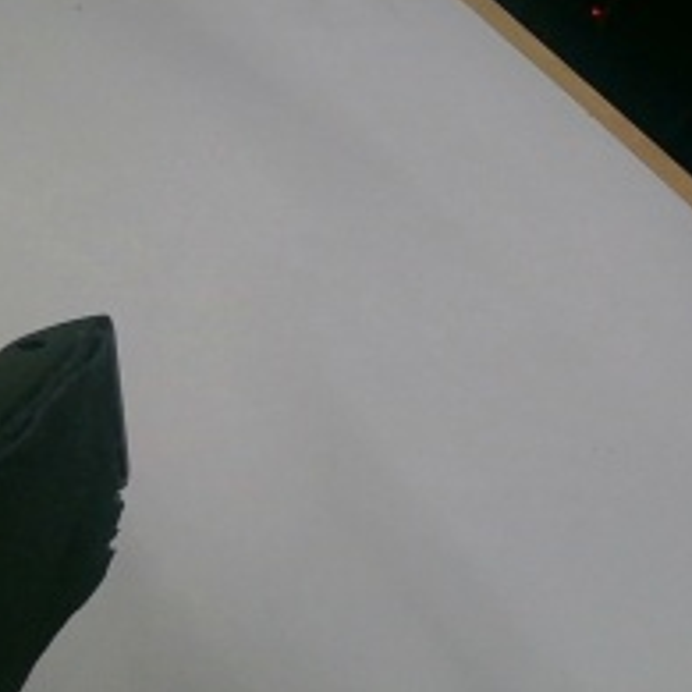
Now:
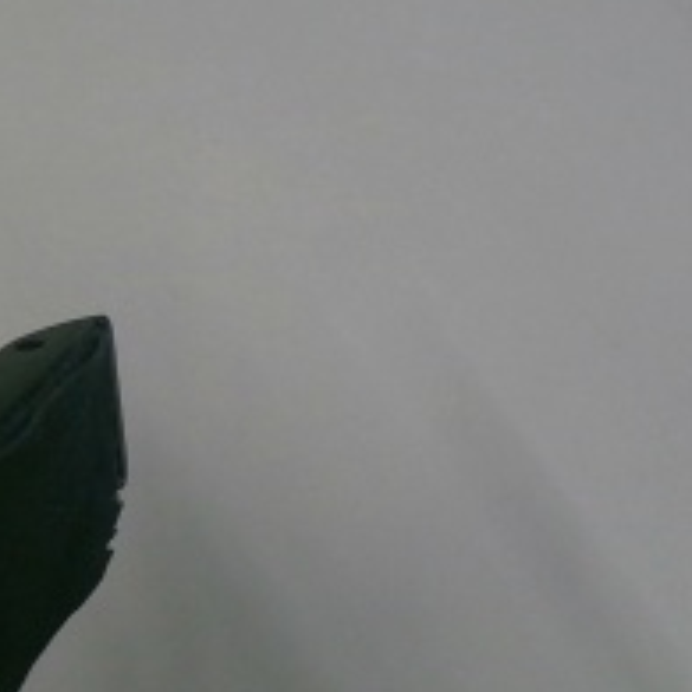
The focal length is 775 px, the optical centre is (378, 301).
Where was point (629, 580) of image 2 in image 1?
[490, 592]
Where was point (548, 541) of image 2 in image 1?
[417, 564]
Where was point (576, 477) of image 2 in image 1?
[440, 508]
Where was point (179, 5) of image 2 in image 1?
[66, 118]
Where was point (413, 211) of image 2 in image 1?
[287, 288]
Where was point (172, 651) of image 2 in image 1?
[84, 684]
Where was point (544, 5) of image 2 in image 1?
[399, 100]
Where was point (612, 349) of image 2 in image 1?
[468, 396]
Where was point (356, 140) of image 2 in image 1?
[233, 229]
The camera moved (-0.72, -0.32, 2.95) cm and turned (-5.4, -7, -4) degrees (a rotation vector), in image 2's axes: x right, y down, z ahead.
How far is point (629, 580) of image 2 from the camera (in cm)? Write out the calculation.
Same point in image 1: (490, 592)
Lens distortion: small
With the camera's turn undone = (490, 592) rotated by (5.4, 7, 4) degrees = (566, 527)
Disparity in x = 566 - 629 = -63 px
Pixels from centre = 566 - 378 = 188 px
Depth = (focal length * move right - pixels from centre * move ahead) / disparity = (775 * (-0.72) - 188 * 2.95) / (-63) = (-558 - 554.6) / (-63) = -1112.6 / (-63) = 17.7 cm
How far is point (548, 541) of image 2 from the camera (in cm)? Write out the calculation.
Same point in image 1: (417, 564)
Lens distortion: small
With the camera's turn undone = (417, 564) rotated by (5.4, 7, 4) degrees = (495, 493)
Disparity in x = 495 - 548 = -53 px
Pixels from centre = 495 - 378 = 117 px
Depth = (focal length * move right - pixels from centre * move ahead) / disparity = (775 * (-0.72) - 117 * 2.95) / (-53) = (-558 - 345.15) / (-53) = -903.15 / (-53) = 17.0 cm
